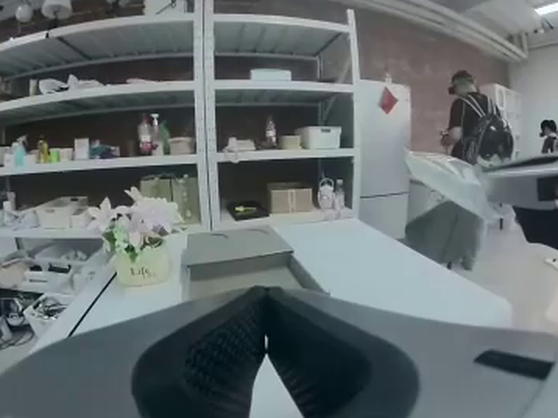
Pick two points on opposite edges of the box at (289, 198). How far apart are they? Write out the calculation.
Actual size ≈ 28.5 cm
Endpoints: (268, 198), (310, 198)
Size in the image = 310 − 268 = 42 px
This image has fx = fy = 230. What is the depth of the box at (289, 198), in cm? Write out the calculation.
Distance from the camera = focal length × actual size / size in the image = 230 × 28.5 / 42 = 156.1 cm
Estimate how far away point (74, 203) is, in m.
1.417
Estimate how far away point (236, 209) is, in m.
1.580
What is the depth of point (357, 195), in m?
1.545
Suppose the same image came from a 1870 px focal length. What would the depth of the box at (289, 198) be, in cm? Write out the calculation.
Distance from the camera = focal length × actual size / size in the image = 1870 × 28.5 / 42 = 1268.9 cm
